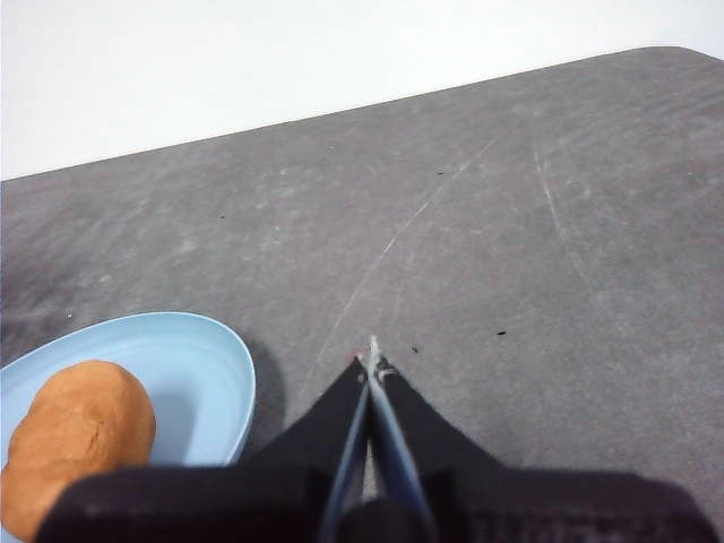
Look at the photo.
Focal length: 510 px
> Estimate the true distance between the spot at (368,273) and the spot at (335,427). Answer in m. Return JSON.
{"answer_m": 0.296}
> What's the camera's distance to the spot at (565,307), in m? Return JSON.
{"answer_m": 0.313}
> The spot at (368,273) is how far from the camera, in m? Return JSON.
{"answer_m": 0.385}
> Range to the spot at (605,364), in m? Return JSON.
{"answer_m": 0.271}
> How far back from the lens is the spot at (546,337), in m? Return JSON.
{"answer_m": 0.295}
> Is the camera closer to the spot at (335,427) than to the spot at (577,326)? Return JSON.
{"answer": true}
